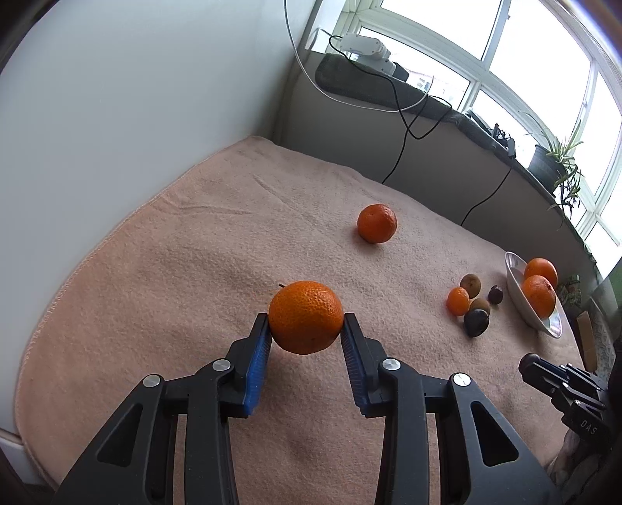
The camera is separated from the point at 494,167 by 41 cm.
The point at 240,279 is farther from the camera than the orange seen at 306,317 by 5 cm.
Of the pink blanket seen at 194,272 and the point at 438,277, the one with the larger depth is the point at 438,277.
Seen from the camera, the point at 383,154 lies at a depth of 46 cm.
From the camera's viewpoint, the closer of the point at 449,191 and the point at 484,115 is the point at 449,191.
